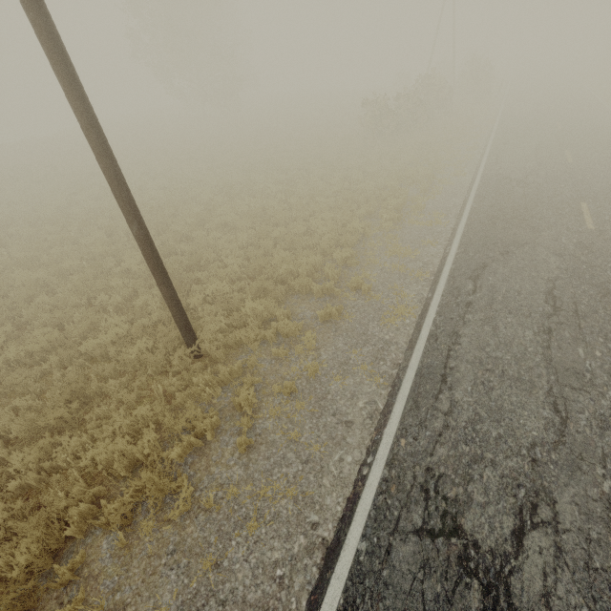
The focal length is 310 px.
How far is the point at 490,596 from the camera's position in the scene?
3.56 metres

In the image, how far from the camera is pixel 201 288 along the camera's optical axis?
9094mm

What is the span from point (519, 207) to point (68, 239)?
59.2ft

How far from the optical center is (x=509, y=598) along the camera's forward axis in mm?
3531

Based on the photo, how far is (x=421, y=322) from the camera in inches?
287

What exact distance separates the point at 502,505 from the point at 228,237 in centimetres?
1073

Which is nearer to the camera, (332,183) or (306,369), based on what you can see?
(306,369)

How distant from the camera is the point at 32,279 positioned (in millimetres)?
9930

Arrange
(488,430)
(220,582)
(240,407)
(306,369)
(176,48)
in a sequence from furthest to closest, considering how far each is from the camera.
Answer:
(176,48) > (306,369) > (240,407) > (488,430) > (220,582)

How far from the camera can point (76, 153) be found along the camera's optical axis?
2480cm

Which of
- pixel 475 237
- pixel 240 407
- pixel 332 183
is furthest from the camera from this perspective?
pixel 332 183

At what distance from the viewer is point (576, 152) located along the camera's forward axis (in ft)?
51.0

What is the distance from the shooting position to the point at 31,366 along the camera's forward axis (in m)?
7.67

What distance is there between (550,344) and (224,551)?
701cm

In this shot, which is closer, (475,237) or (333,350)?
(333,350)

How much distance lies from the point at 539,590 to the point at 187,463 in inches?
201

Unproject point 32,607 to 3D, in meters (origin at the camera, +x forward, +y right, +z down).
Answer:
(3.98, -3.55, 3.94)

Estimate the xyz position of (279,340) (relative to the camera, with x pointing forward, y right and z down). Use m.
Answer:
(7.40, -0.64, 0.84)

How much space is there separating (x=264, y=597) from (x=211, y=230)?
37.9ft

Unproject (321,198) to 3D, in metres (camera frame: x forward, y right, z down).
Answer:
(13.37, 0.69, -4.70)

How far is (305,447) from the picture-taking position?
5332mm

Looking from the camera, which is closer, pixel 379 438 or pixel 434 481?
pixel 434 481
